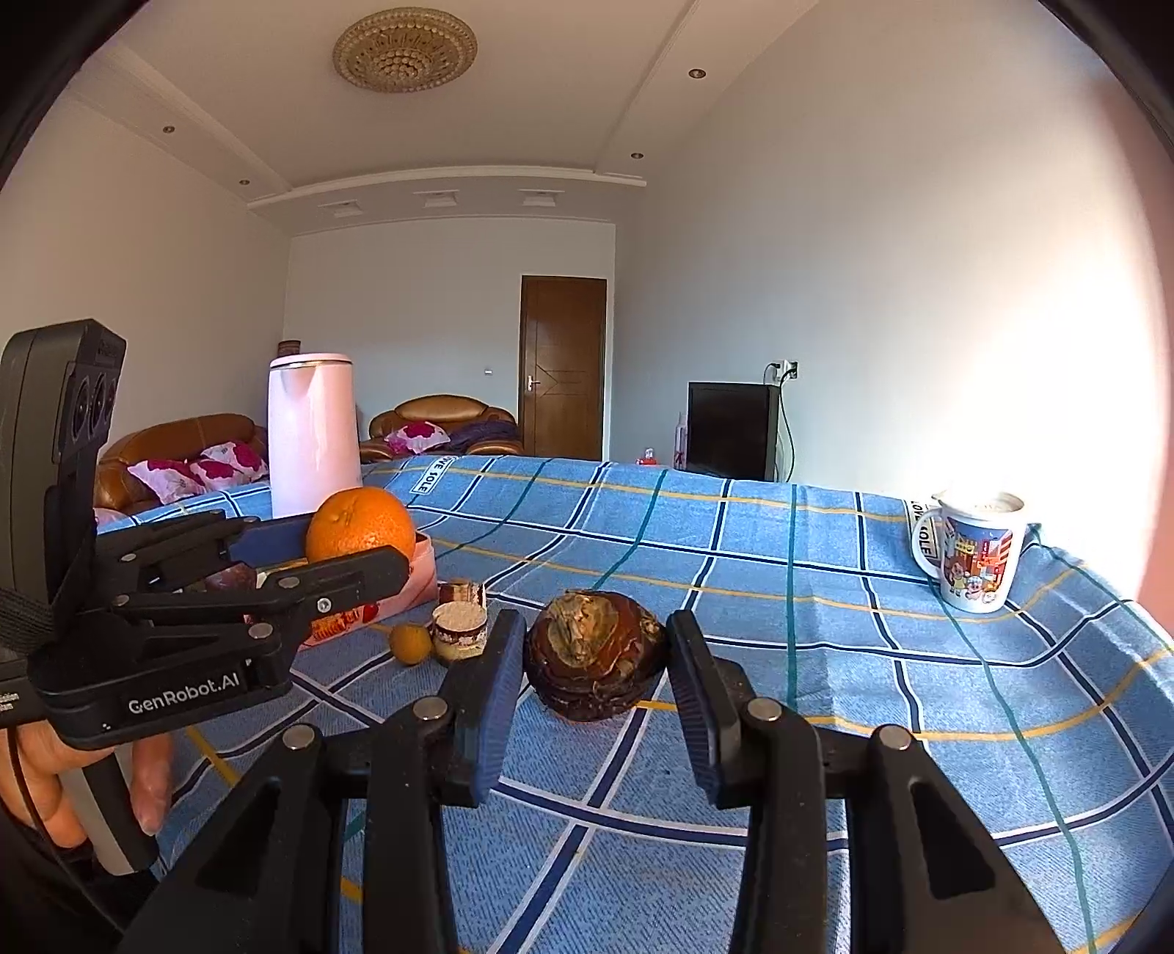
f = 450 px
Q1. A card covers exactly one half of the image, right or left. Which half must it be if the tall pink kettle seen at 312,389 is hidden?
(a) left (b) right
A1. a

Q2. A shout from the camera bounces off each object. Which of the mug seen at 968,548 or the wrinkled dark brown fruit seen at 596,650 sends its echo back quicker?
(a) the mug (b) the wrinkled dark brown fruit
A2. b

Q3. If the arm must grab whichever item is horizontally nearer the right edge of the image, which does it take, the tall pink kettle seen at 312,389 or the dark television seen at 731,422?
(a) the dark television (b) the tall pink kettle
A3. a

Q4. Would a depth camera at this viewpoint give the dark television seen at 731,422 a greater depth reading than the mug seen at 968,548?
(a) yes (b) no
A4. a

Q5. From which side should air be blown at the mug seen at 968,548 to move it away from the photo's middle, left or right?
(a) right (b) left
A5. b

